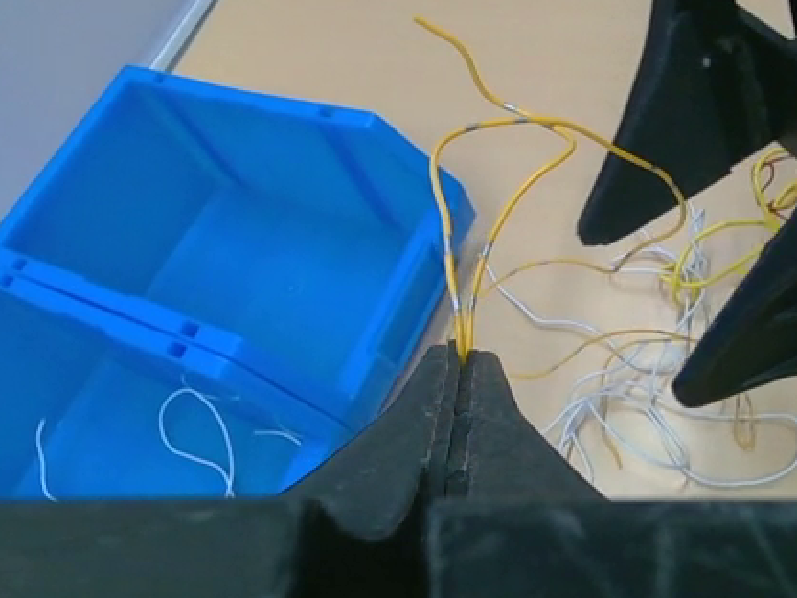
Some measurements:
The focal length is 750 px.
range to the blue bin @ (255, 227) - 536 millimeters
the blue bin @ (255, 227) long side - 250 millimeters
